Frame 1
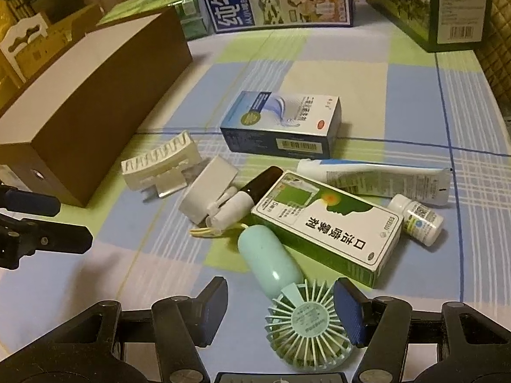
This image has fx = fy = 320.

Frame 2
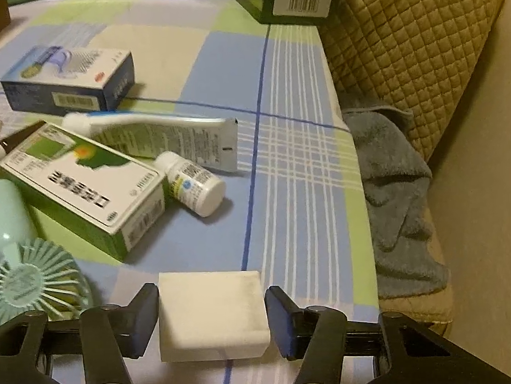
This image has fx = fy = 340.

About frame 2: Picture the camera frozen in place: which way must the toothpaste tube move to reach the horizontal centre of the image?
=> right
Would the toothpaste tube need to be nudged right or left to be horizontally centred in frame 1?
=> left
